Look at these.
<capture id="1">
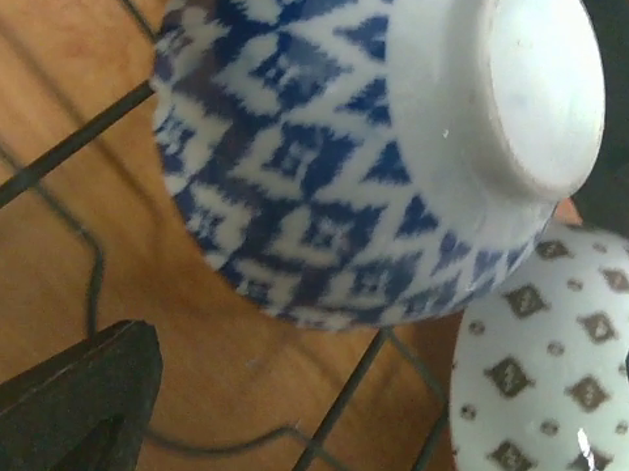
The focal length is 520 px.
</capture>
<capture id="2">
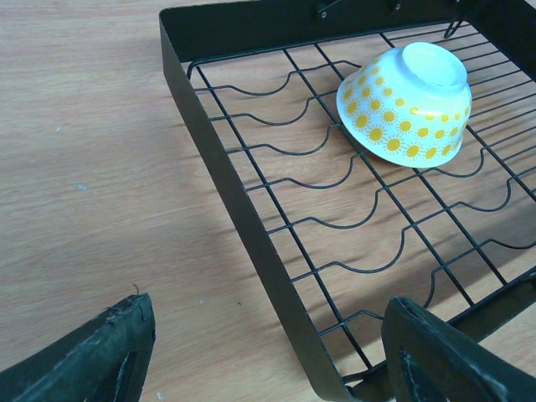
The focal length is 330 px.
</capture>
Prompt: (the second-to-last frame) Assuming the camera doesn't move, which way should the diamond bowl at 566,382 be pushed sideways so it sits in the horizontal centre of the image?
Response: Left

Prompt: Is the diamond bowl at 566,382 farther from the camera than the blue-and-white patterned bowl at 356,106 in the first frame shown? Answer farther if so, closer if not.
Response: Farther

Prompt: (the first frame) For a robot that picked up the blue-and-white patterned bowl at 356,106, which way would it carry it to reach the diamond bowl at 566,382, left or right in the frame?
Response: Right

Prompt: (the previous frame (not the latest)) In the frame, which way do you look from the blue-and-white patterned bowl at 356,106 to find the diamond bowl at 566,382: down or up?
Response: Down

